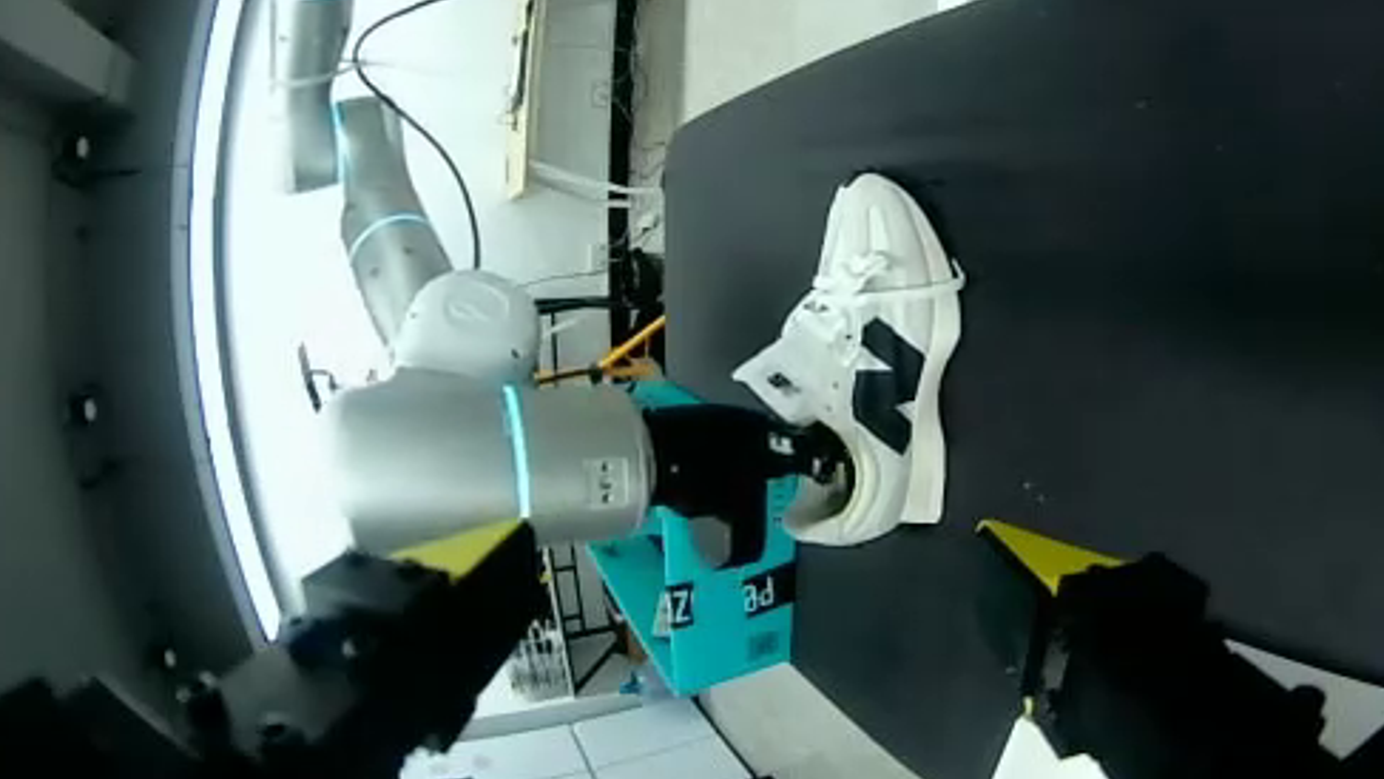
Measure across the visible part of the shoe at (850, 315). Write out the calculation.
Actual size ~ 28.0 cm
Edge pixels: (829, 541), (864, 173)
Size in the image = sqrt((864 - 829)**2 + (541 - 173)**2) = 370 px
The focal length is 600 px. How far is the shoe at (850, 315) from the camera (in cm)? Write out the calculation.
Distance = focal length * actual size / size in the image = 600 * 28.0 / 370 = 45.4 cm
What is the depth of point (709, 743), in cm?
273.7
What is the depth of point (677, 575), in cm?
57.7
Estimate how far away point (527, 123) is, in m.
2.571
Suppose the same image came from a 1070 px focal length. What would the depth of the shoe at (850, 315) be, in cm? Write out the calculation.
Distance = focal length * actual size / size in the image = 1070 * 28.0 / 370 = 81.0 cm
